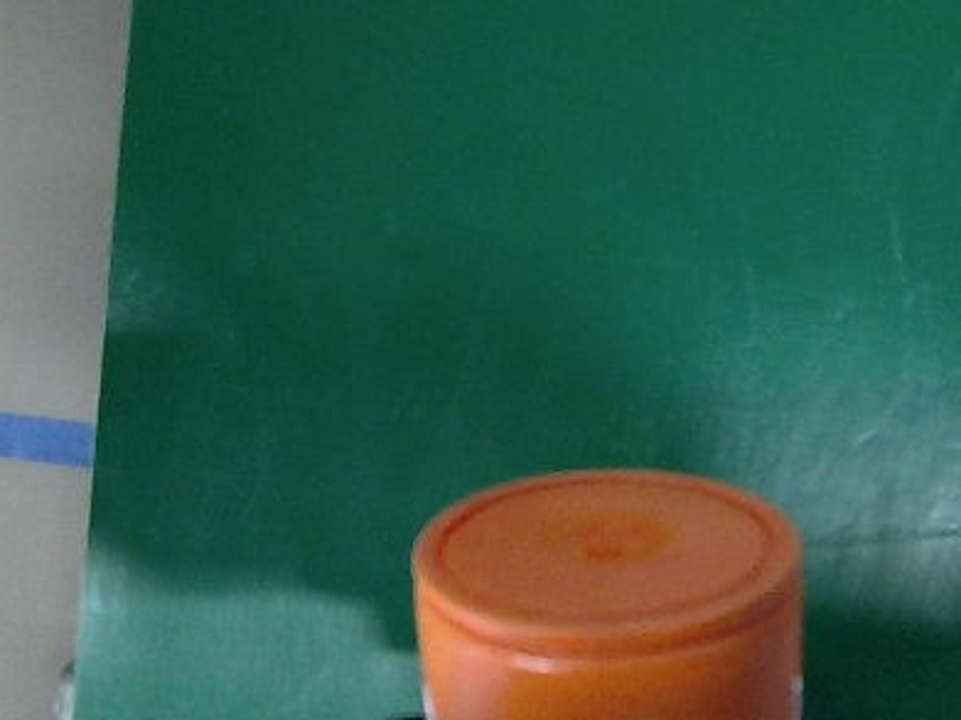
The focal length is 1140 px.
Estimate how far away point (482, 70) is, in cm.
17.3
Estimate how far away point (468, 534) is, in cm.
14.3
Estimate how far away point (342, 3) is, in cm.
17.1
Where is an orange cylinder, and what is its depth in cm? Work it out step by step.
Position in the image: (613, 610)
Opposite edges: (428, 712), (800, 712)
Size in the image = 800 - 428 = 372 px
Physical size ≈ 4.4 cm
Distance from the camera = focal length · physical size / size in the image = 1140 · 4.4 / 372 = 13.5 cm
